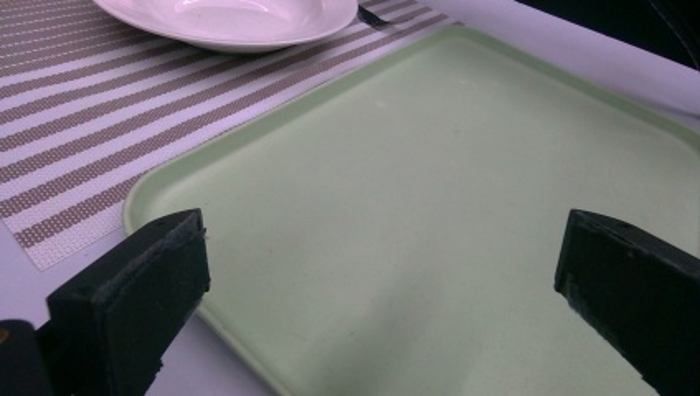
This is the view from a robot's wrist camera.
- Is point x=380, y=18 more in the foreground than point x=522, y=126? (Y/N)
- N
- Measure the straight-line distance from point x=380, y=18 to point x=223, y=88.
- about 22 centimeters
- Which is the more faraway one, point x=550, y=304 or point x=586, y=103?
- point x=586, y=103
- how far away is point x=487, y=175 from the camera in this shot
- about 24 centimeters
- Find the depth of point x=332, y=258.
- about 18 centimeters
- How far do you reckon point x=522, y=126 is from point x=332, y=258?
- about 21 centimeters
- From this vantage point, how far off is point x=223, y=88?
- about 26 centimeters
